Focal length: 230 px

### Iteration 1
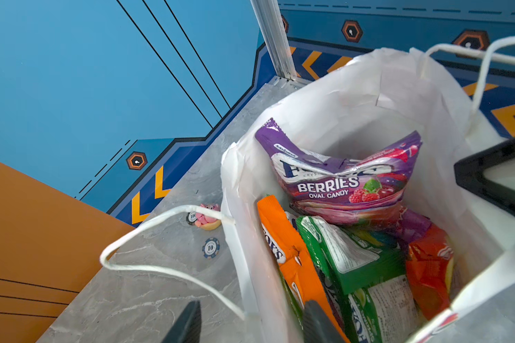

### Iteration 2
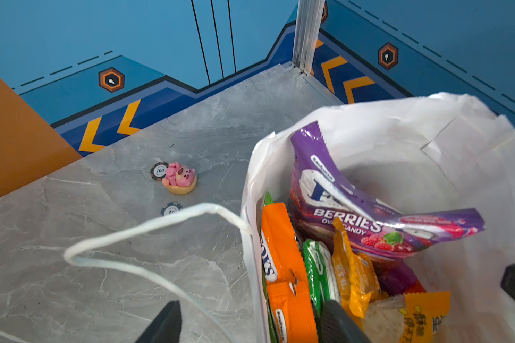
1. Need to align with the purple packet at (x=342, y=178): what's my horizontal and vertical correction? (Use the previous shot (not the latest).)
Roughly 7.4 cm right and 0.6 cm up.
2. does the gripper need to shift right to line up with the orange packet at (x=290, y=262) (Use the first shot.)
Yes
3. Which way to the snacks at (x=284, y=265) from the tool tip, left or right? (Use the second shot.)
Should be right.
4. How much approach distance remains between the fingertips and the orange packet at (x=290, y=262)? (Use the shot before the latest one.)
8.3 cm in the pointing direction.
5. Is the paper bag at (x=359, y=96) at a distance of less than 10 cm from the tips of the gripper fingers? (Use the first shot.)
No
